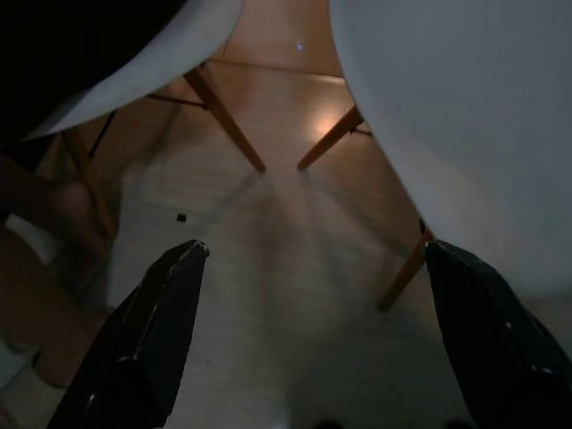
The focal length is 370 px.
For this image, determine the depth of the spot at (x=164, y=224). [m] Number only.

0.794

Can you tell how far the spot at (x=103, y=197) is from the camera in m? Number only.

0.703

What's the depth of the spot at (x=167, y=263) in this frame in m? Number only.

0.088

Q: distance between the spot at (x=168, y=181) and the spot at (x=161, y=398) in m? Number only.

0.797

